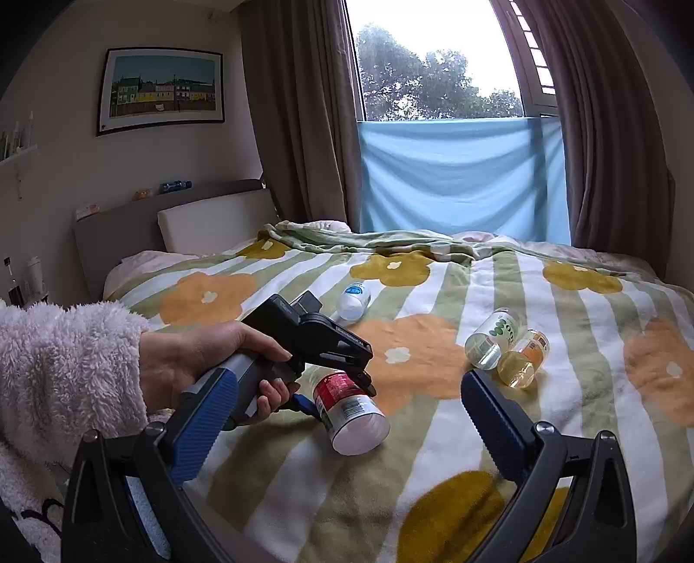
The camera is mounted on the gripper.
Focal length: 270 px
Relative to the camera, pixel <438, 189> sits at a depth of 112.4cm.
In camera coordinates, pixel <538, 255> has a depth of 65.1cm.
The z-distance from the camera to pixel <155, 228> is 88.4cm.
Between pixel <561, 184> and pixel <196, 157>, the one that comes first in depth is pixel <561, 184>.
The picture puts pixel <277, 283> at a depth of 73.9cm.
